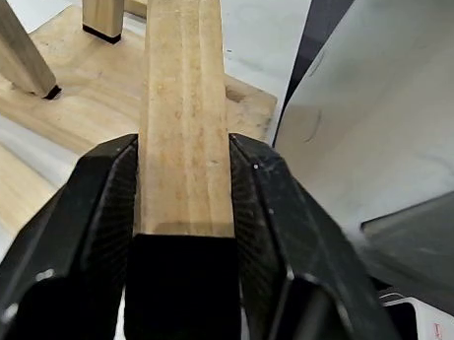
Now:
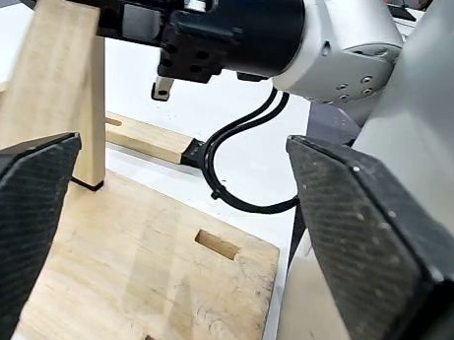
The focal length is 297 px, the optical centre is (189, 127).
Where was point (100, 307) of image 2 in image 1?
[132, 125]
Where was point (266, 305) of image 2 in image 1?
[264, 132]
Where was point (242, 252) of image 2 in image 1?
[247, 98]
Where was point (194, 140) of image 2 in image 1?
hidden
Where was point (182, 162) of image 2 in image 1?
hidden
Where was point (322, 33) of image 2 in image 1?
out of view
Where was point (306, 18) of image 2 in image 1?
out of view
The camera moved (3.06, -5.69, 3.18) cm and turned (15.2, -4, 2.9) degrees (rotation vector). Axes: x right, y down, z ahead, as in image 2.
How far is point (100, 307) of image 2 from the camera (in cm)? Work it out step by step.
Match in image 1: (132, 125)
Lens distortion: small
With the camera's turn undone = (132, 125) rotated by (-15.2, 4, -2.9) degrees = (154, 208)
Disparity in y = 208 - 307 = -99 px
Pixels from centre = 208 - 127 = 81 px
Depth = (focal length * move down - pixels from centre * move ahead) / disparity = (297 * (-5.69) - 81 * 3.18) / (-99) = (-1689.93 - 257.58) / (-99) = -1947.51 / (-99) = 19.7 cm
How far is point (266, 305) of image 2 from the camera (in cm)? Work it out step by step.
Match in image 1: (264, 132)
Lens distortion: small
With the camera's turn undone = (264, 132) rotated by (-15.2, 4, -2.9) degrees = (292, 209)
Disparity in y = 209 - 305 = -96 px
Pixels from centre = 209 - 127 = 82 px
Depth = (focal length * move down - pixels from centre * move ahead) / disparity = (297 * (-5.69) - 82 * 3.18) / (-96) = (-1689.93 - 260.76) / (-96) = -1950.69 / (-96) = 20.3 cm
